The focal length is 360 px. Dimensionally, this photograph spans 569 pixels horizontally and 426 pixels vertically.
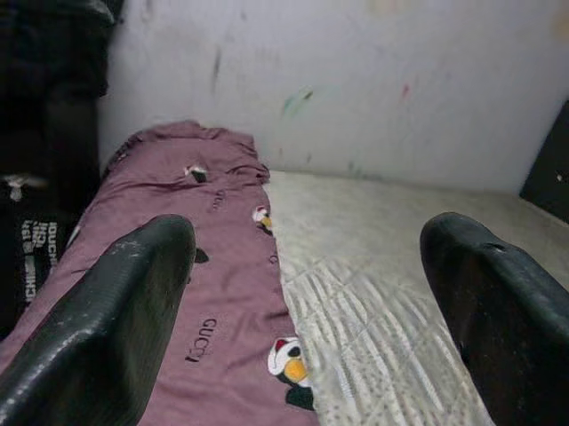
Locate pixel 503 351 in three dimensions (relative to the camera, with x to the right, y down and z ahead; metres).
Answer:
(0.040, 0.026, 0.067)

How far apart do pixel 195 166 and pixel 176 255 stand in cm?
109.0

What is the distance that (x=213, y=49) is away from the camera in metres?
1.226

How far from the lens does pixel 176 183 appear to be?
1.040 meters

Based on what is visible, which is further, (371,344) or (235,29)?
(235,29)

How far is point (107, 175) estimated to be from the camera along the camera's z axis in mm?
1169

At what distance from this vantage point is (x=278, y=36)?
4.084 feet

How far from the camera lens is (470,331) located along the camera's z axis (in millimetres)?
79

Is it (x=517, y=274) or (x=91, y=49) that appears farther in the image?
(x=91, y=49)

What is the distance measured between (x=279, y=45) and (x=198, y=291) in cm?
94.1

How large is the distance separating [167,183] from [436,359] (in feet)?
2.623

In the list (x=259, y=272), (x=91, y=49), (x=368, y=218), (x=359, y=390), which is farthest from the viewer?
(x=368, y=218)

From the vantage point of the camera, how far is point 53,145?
964 millimetres

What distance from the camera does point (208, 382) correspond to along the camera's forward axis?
0.519m

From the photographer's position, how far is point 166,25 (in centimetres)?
116.9

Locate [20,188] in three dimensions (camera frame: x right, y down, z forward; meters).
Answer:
(-0.720, -0.068, 0.972)

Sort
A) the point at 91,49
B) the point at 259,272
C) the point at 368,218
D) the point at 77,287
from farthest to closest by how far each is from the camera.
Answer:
1. the point at 368,218
2. the point at 91,49
3. the point at 259,272
4. the point at 77,287

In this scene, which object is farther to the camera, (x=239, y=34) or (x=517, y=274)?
(x=239, y=34)

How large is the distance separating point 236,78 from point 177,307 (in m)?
1.297

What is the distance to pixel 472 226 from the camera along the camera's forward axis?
0.086 meters

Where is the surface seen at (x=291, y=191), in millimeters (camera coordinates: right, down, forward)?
(14, -78, 1267)

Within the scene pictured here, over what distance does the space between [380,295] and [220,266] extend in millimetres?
363

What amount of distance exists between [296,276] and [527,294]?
768mm
